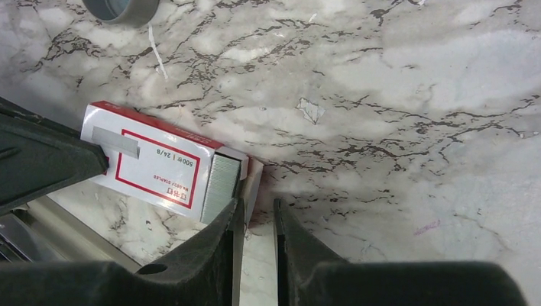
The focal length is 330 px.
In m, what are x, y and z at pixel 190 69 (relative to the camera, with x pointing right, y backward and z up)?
(-0.037, -0.154, 0.038)

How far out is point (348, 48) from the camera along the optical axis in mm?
125

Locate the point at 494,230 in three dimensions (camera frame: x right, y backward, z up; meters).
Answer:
(0.083, -0.120, -0.028)

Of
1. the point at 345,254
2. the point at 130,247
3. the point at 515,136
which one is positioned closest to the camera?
the point at 515,136

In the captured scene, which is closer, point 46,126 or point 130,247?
point 46,126

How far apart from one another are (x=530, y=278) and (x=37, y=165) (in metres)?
0.211

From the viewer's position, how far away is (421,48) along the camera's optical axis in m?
0.116

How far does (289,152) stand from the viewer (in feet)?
0.473

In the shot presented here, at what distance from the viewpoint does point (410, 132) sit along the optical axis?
0.123 m

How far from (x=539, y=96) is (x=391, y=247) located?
2.94 inches

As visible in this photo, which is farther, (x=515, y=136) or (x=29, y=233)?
(x=29, y=233)

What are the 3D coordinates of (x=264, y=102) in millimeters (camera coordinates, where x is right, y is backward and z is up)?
(-2, -143, 22)

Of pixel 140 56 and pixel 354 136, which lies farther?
pixel 140 56

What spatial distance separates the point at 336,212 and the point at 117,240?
139 millimetres

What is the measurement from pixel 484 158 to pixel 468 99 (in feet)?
0.071

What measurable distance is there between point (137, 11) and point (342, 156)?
0.354 feet

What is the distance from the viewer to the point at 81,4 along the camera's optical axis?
0.170 m

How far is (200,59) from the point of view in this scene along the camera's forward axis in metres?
0.150

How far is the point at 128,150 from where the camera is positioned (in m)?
0.160

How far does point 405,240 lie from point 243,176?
73mm

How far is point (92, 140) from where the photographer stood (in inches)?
6.37

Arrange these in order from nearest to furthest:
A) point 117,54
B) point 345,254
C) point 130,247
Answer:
point 345,254 < point 117,54 < point 130,247

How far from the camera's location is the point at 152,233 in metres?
0.189
